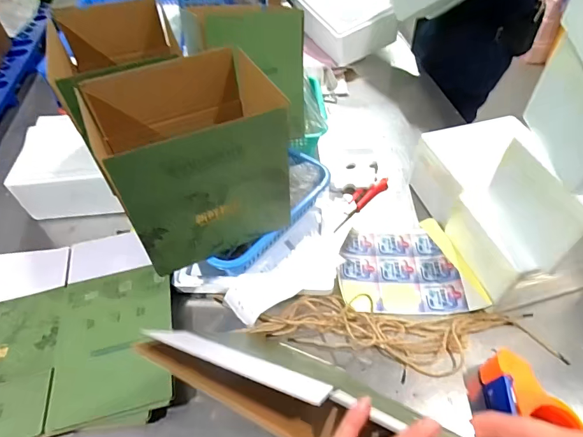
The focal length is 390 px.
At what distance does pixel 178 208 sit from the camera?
1.757ft

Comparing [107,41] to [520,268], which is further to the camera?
[107,41]

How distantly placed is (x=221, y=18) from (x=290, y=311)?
52.3 cm

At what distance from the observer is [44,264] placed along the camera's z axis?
0.724 metres

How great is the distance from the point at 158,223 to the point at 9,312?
14.78 inches

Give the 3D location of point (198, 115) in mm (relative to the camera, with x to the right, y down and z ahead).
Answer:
(-155, -172, 654)

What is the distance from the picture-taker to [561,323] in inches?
26.76

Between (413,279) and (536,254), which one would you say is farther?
(413,279)

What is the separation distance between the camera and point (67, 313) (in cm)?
66.7

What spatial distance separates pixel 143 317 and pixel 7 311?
0.804 ft

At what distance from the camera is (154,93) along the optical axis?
23.99 inches

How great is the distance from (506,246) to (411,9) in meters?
0.759

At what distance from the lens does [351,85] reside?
1.147m

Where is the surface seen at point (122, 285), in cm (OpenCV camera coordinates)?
(-29.9, 11.9, 69.3)

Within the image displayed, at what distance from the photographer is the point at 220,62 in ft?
2.048

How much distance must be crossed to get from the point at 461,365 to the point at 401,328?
10.6 cm

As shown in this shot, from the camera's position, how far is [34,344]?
63.5 centimetres

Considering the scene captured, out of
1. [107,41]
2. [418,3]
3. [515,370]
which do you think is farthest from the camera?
[418,3]

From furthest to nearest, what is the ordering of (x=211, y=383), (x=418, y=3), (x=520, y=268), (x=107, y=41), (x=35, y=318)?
(x=418, y=3)
(x=107, y=41)
(x=35, y=318)
(x=520, y=268)
(x=211, y=383)

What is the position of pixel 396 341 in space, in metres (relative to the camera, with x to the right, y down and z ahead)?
(0.176, 0.206, 0.645)

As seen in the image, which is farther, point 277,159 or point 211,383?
point 277,159

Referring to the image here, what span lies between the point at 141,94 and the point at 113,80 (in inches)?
1.64

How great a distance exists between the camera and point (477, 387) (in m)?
0.614
